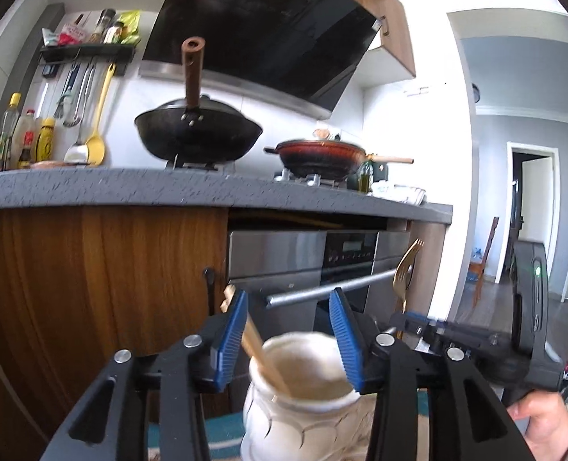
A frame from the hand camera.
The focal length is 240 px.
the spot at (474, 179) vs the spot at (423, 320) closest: spot at (423, 320)
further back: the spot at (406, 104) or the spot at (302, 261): spot at (406, 104)
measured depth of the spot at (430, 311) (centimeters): 99.3
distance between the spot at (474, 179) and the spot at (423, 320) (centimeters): 109.1
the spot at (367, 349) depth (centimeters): 7.8
